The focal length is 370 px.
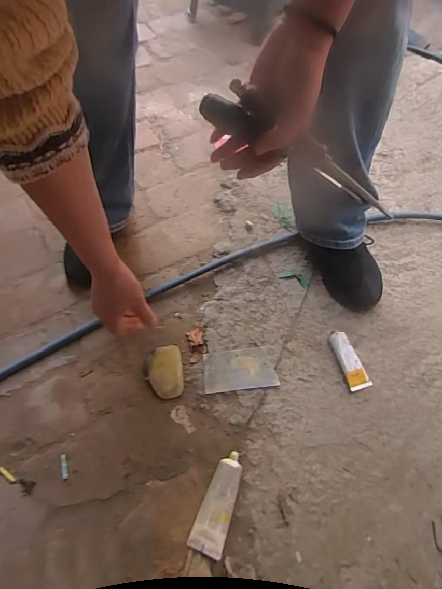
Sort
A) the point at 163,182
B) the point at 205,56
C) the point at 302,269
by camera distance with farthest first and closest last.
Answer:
the point at 205,56, the point at 163,182, the point at 302,269

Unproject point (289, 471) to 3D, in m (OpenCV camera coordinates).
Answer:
(0.105, 0.274, 0.576)

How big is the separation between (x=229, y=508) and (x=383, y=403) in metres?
0.300

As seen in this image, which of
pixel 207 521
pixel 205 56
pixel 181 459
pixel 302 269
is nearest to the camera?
pixel 207 521

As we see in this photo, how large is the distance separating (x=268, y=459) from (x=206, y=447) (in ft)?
0.329

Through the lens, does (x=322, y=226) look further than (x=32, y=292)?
No

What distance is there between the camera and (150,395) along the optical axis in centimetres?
66.5

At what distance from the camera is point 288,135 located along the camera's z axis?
0.375 meters

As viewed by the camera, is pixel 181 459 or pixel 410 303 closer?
pixel 181 459

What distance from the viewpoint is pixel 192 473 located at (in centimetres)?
58.9

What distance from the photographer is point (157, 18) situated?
1.026 metres

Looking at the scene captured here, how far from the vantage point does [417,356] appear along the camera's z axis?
0.662 meters

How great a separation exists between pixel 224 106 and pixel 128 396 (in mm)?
494

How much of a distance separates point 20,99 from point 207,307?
19.57 inches

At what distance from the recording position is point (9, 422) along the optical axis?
0.627 metres

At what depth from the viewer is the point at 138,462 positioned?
1.977 ft

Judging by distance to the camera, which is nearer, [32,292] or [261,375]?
[261,375]

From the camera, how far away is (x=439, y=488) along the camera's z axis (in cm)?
55.9

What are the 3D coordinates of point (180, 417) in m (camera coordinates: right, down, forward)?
(-0.069, 0.208, 0.629)

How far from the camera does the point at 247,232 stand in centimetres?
80.7

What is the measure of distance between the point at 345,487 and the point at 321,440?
0.239 feet

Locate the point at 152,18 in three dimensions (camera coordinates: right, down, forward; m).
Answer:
(-0.187, -0.757, 1.022)

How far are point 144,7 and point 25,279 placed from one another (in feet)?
2.625
